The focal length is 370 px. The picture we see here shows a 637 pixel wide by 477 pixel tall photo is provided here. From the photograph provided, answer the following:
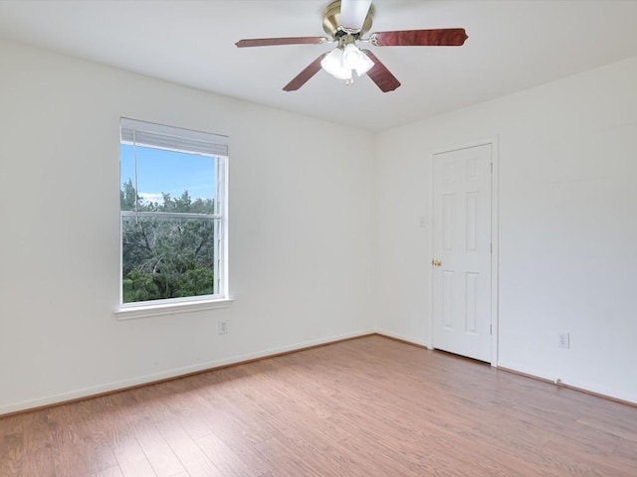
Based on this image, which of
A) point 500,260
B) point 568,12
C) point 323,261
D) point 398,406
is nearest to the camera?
point 568,12

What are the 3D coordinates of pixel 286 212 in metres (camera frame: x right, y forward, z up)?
(-0.34, 3.83, 0.27)

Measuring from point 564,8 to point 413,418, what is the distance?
2.61 m

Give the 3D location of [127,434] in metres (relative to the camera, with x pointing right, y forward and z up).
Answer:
(-1.15, 2.22, -1.19)

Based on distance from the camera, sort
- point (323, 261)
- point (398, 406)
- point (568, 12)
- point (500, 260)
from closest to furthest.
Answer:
point (568, 12), point (398, 406), point (500, 260), point (323, 261)

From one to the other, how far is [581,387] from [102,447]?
3.37 m

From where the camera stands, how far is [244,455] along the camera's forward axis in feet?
6.63

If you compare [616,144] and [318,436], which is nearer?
[318,436]

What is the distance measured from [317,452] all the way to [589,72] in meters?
3.34

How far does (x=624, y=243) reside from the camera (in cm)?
269

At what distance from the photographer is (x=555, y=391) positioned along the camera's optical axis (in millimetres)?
2875

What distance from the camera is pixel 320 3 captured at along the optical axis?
2010 mm

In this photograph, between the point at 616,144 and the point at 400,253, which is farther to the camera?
the point at 400,253

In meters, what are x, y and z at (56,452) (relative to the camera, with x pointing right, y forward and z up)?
(-1.45, 2.04, -1.19)

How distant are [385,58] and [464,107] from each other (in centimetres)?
139

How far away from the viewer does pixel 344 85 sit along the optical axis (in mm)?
3141

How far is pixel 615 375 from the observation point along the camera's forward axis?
2.71 m

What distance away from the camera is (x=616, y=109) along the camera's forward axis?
2732 millimetres

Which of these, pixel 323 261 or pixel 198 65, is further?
pixel 323 261

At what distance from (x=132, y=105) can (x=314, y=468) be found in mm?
2863

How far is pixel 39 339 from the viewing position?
2541mm

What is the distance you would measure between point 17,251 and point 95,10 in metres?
1.62

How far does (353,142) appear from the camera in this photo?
14.5 ft
